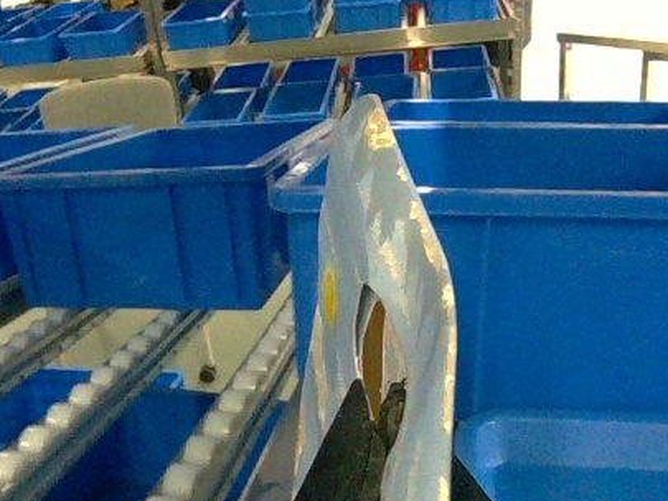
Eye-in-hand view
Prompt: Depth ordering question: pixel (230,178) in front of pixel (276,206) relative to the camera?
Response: No

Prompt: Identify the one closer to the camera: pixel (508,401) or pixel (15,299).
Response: Pixel (508,401)

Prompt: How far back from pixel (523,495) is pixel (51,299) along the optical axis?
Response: 387 mm

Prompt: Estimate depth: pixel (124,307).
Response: 797 mm

